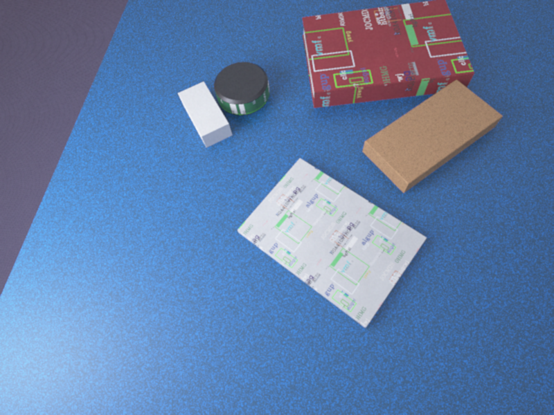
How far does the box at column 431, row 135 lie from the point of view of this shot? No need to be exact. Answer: Around 52 cm.
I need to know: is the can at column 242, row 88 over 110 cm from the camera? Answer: No.
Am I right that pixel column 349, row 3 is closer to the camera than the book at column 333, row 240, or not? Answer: No.
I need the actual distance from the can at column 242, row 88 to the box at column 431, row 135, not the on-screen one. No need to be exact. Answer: Around 29 cm.
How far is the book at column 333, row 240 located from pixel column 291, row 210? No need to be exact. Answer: Around 7 cm.
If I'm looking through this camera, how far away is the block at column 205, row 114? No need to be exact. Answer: Around 57 cm.
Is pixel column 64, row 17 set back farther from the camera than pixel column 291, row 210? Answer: Yes.
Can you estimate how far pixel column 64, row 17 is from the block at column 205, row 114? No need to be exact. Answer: Around 161 cm.
